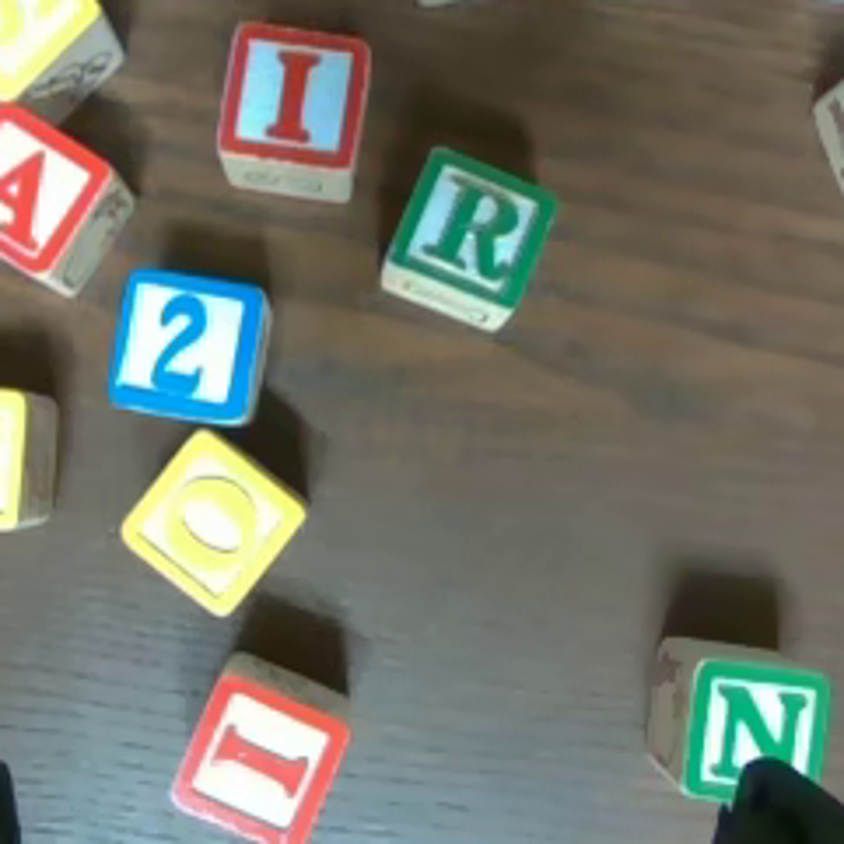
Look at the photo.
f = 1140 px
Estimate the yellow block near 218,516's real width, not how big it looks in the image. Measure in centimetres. 3.0cm
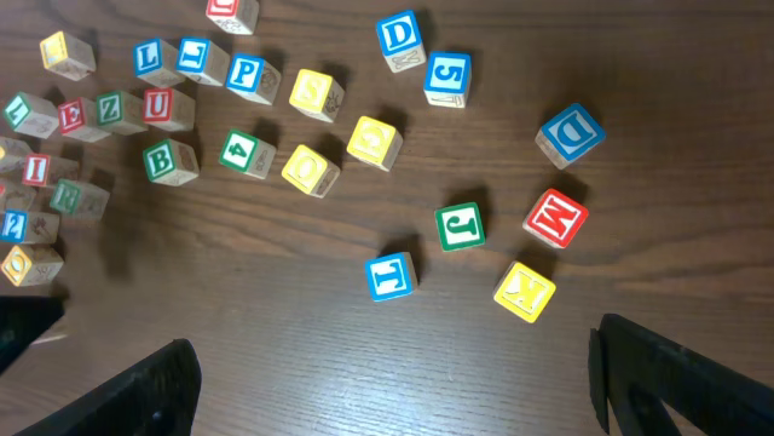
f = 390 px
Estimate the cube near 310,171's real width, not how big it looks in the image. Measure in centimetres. 3.9cm
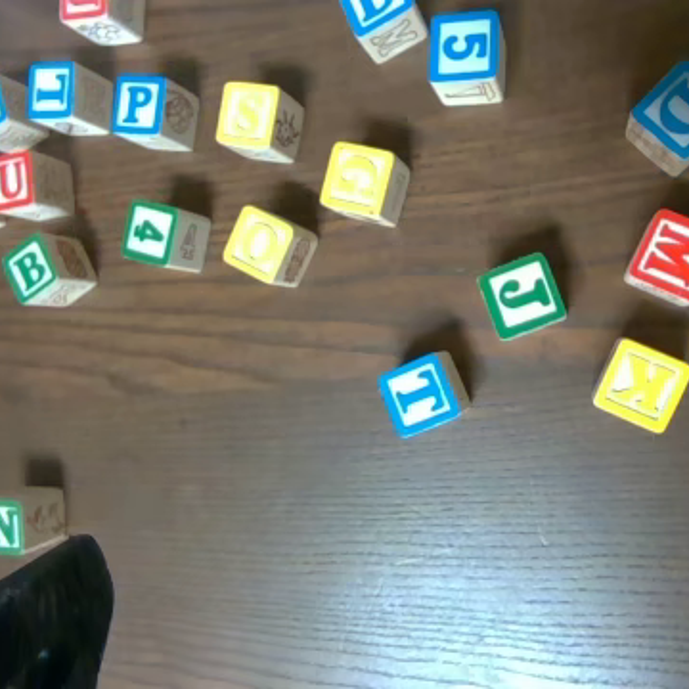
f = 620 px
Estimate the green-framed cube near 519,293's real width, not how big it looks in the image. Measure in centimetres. 3.0cm
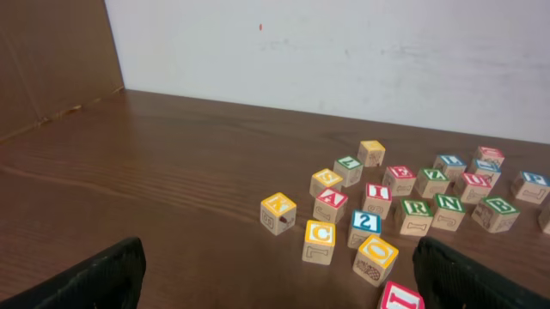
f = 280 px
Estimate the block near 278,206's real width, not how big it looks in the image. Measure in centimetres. 4.2cm
